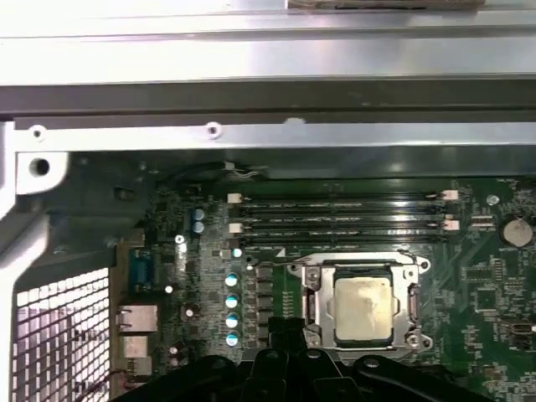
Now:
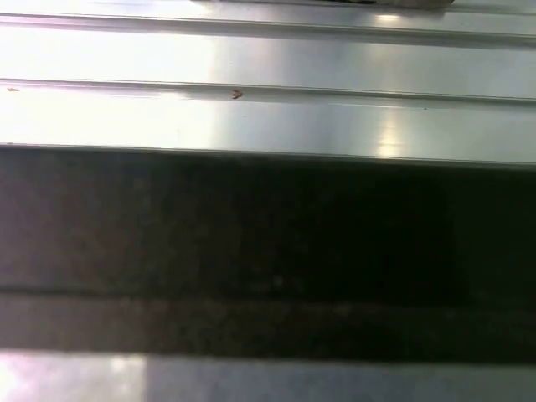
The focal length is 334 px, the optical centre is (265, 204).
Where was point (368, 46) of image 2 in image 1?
[421, 41]
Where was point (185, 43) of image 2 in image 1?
[287, 46]
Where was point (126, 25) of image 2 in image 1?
[243, 36]
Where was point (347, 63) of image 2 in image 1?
[406, 54]
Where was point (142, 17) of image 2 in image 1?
[255, 29]
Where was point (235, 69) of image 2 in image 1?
[325, 64]
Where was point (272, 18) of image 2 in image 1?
[349, 24]
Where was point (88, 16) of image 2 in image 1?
[215, 31]
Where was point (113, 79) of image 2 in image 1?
[237, 76]
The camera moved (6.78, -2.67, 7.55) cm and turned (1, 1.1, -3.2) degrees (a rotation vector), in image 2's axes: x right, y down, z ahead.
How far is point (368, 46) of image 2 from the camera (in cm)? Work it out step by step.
Same point in image 1: (421, 41)
Lens distortion: small
With the camera's turn undone = (421, 41) rotated by (-1, -1.1, 3.2) degrees = (421, 58)
Parallax in x = 421 - 368 = 53 px
Pixels from centre = 421 - 265 = 156 px
Depth = (focal length × move right - pixels from centre × move ahead) / parallax = (334 × 6.78 - 156 × 7.55) / 53 = (2264.52 - 1177.8) / 53 = 1086.72 / 53 = 20.5 cm
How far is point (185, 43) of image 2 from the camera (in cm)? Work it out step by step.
Same point in image 1: (287, 46)
Lens distortion: small
With the camera's turn undone = (287, 46) rotated by (-1, -1.1, 3.2) degrees = (289, 55)
Parallax in x = 289 - 185 = 104 px
Pixels from centre = 289 - 265 = 24 px
Depth = (focal length × move right - pixels from centre × move ahead) / parallax = (334 × 6.78 - 24 × 7.55) / 104 = (2264.52 - 181.2) / 104 = 2083.32 / 104 = 20.0 cm
